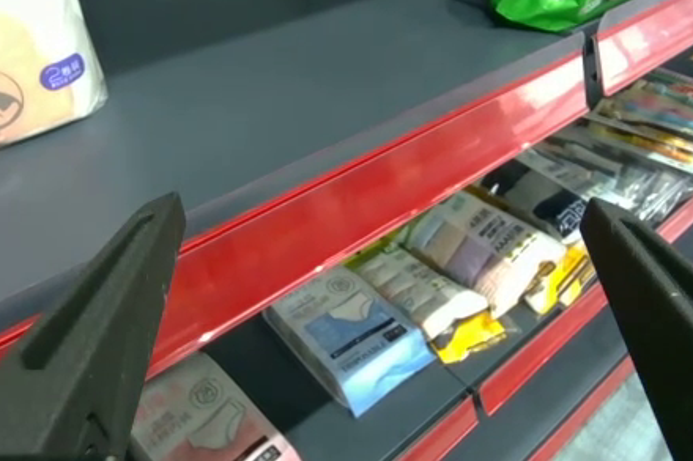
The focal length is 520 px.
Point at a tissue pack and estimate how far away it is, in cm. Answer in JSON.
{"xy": [350, 335], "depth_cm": 61.7}
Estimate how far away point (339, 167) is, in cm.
23.5
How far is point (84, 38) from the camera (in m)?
0.255
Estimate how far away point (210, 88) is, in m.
0.284
